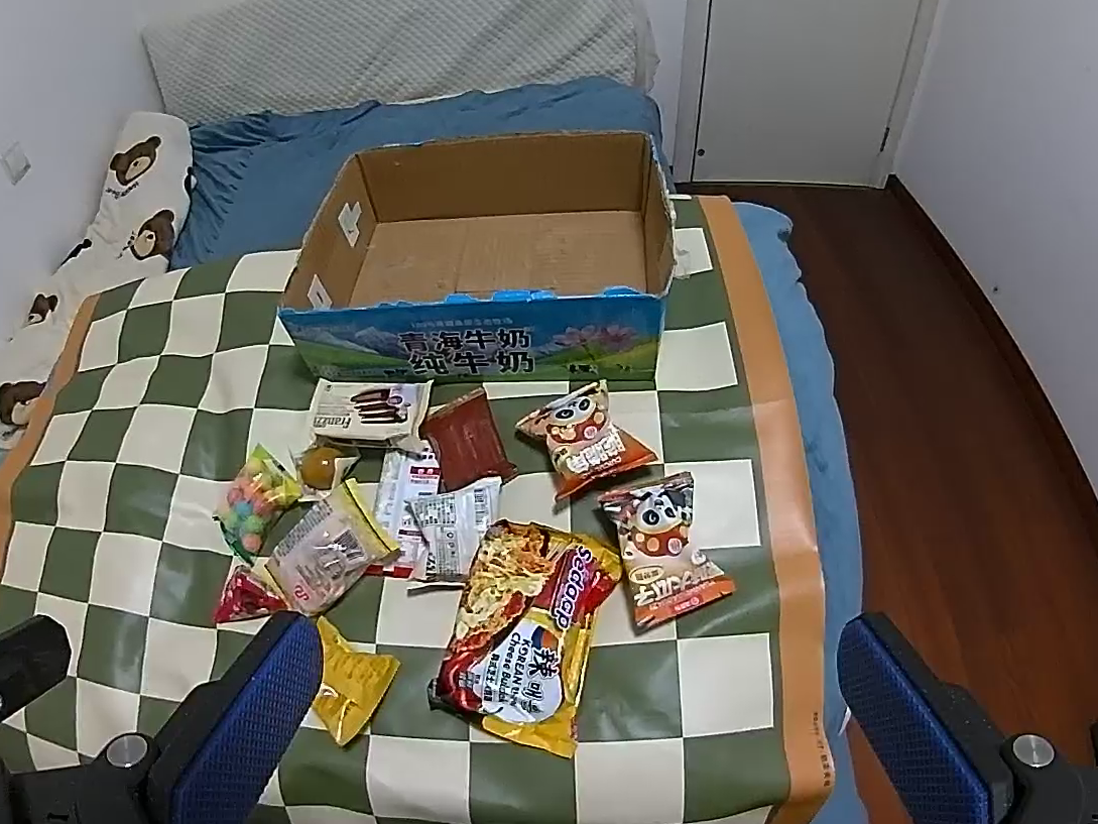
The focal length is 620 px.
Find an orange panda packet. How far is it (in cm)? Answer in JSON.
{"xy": [676, 579], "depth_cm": 47.6}
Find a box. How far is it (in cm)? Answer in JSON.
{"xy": [491, 255], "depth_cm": 66.1}
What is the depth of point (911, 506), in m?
1.419
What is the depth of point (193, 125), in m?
1.521
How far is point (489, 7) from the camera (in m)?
1.463
